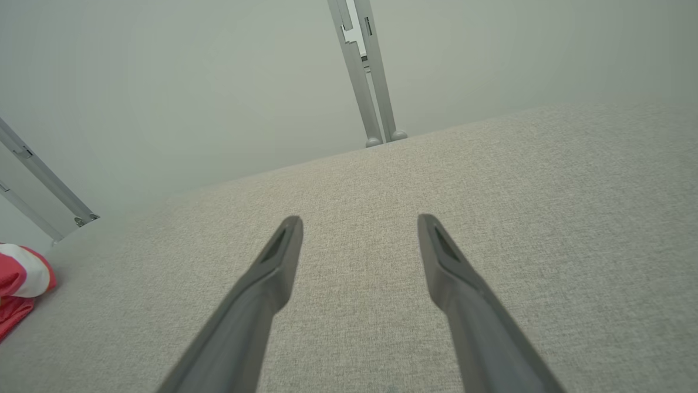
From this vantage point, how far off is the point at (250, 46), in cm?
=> about 64.6 cm
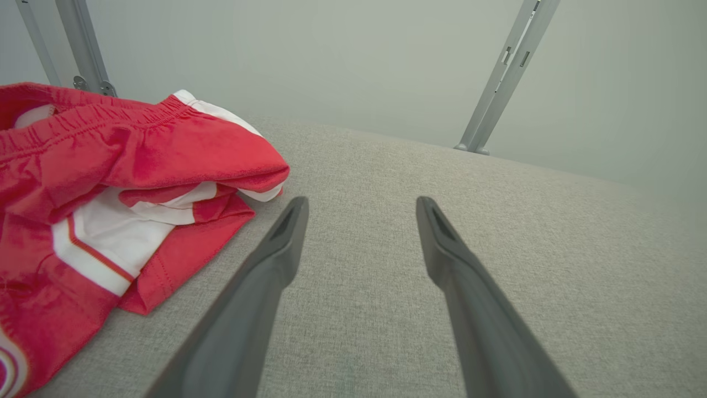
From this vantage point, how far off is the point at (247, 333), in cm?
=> about 6.1 cm
